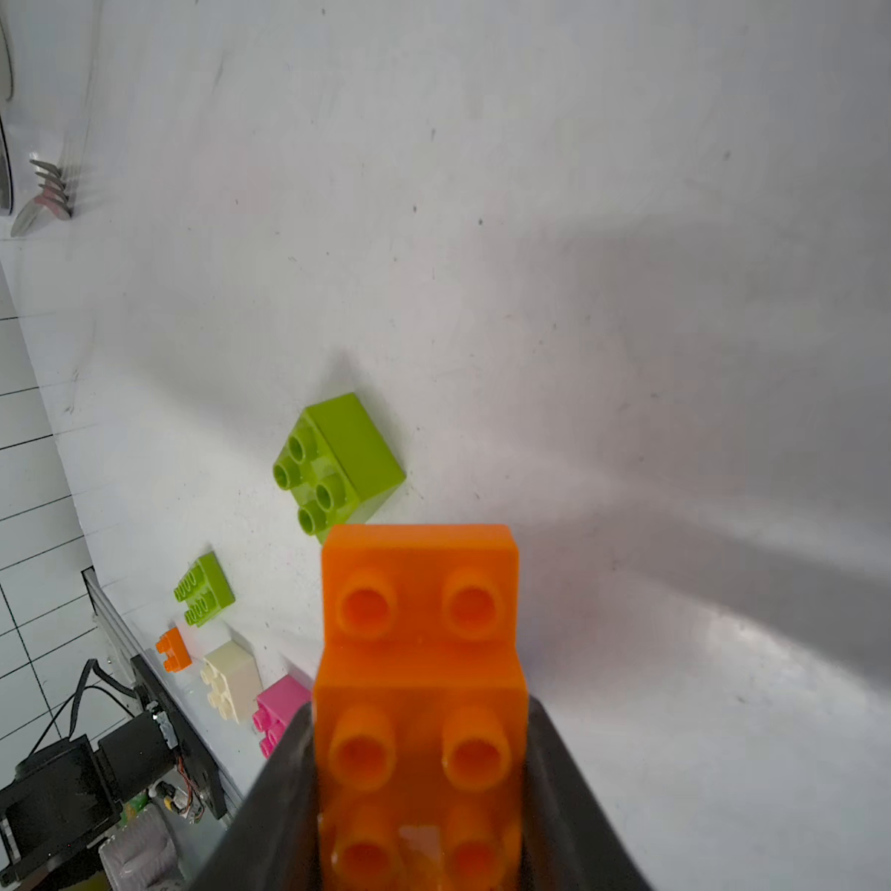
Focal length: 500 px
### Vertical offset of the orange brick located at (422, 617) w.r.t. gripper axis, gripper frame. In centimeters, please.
2.6 up

